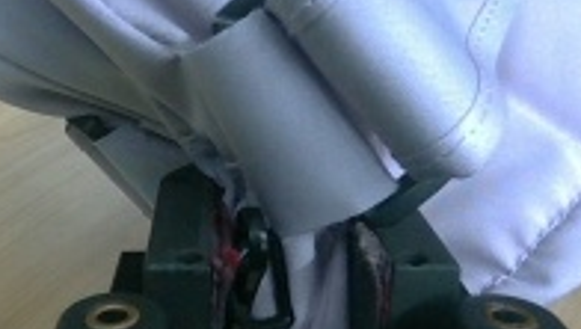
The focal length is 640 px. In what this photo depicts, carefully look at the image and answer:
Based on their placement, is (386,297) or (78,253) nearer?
(386,297)

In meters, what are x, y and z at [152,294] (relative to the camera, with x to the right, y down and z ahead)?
(-0.017, 0.016, 0.075)

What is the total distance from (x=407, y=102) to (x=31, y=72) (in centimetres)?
5.4

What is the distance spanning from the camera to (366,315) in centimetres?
8.5

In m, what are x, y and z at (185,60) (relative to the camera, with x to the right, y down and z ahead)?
(-0.014, -0.013, 0.082)

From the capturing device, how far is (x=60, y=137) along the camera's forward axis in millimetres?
290

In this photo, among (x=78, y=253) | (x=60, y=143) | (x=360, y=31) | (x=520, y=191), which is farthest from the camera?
(x=60, y=143)

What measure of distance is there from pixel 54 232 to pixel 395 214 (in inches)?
8.48

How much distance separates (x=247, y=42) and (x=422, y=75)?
2.1 cm

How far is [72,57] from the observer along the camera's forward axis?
0.296 ft

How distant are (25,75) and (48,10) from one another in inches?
0.41

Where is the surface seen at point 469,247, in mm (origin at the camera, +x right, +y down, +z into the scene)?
(26, 12, 98)

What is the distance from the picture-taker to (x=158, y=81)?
8.7 centimetres

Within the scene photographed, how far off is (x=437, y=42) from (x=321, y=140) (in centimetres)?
1.7

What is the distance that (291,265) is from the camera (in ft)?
0.29

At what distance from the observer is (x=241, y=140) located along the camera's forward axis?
83 mm

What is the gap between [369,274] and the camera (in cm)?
8.5

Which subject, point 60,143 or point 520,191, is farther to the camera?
point 60,143

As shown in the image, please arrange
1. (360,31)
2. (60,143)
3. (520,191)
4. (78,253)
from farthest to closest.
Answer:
(60,143) → (78,253) → (520,191) → (360,31)

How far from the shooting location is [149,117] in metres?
0.10

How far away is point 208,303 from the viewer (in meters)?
0.08

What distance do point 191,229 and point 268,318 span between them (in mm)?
17

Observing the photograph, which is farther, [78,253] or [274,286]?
[78,253]
